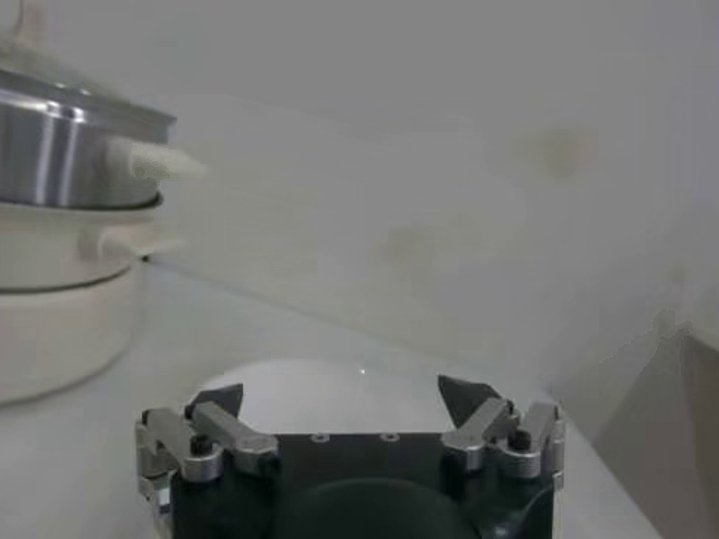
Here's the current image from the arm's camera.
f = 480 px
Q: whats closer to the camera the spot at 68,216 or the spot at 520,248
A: The spot at 68,216, it seems.
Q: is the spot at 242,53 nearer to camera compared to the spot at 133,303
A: no
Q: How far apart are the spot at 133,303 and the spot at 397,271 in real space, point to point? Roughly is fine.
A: 15 in
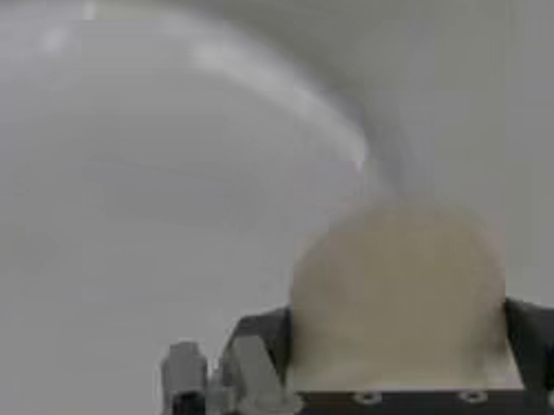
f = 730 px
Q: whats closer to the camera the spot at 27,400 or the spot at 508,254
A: The spot at 27,400, it seems.
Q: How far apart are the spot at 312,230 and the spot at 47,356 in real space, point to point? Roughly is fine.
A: 6 in
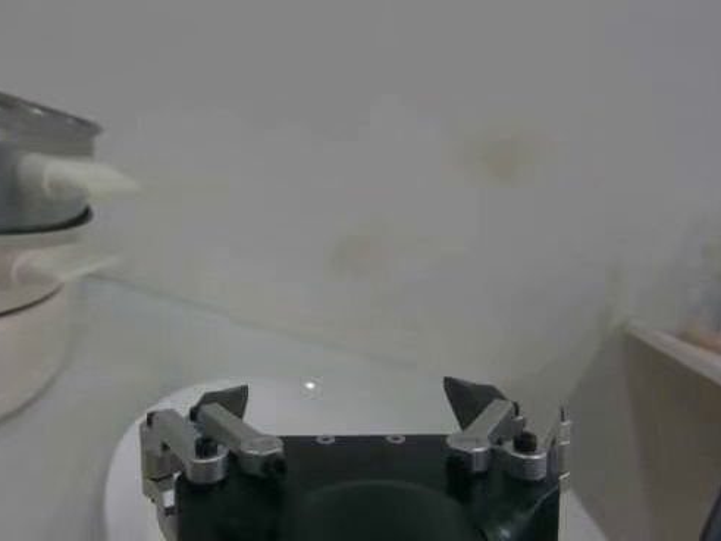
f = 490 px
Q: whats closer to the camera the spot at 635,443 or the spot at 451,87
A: The spot at 451,87, it seems.
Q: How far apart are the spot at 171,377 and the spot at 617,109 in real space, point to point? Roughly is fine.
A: 25 in
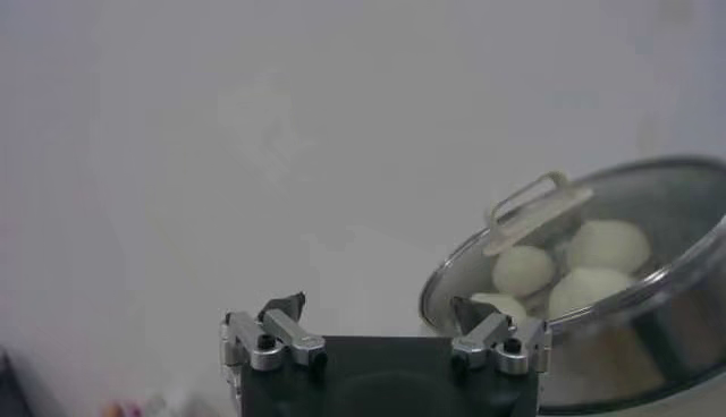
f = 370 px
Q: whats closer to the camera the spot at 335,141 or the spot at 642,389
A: The spot at 642,389, it seems.
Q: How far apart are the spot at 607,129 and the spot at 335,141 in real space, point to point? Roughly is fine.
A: 19 in
